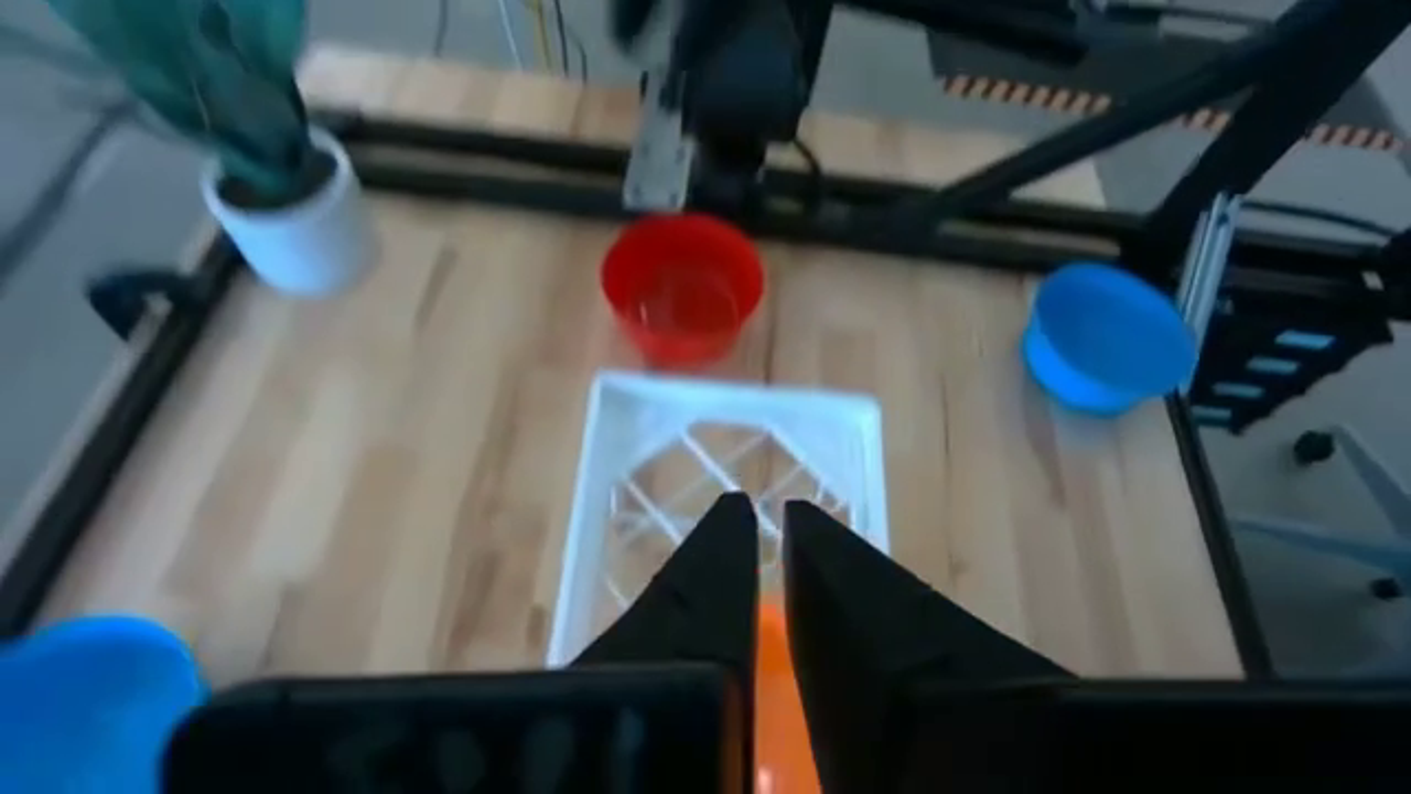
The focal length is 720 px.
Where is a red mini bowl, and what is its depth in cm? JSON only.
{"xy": [684, 272], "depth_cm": 56.6}
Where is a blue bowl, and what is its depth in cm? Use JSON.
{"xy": [1110, 342], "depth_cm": 55.4}
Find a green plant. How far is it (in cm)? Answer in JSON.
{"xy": [203, 54], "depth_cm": 39.9}
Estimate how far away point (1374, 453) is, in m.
1.452
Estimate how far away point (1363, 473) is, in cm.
145.5
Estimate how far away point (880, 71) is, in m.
2.021
